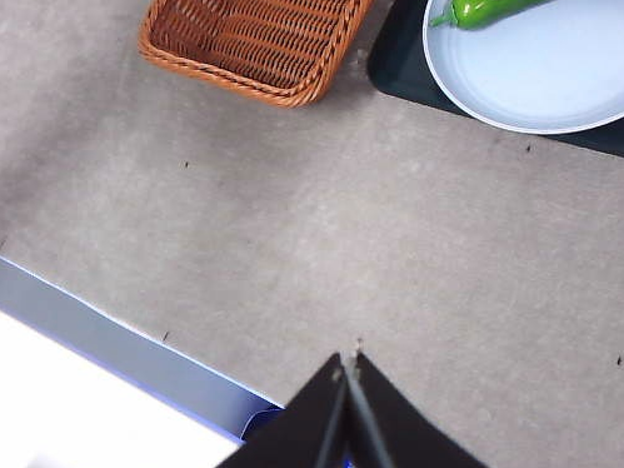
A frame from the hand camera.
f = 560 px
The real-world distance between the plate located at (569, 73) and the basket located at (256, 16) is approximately twenty-eight centimetres.
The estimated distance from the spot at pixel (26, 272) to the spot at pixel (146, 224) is thirteen centimetres.
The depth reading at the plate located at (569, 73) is forty-two centimetres.
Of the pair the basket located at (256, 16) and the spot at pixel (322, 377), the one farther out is the basket located at (256, 16).
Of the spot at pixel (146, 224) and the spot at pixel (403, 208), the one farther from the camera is the spot at pixel (146, 224).
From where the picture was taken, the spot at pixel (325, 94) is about forty-nine centimetres away.
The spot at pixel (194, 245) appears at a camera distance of fifty centimetres.
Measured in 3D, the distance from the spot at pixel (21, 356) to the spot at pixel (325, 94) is forty centimetres.
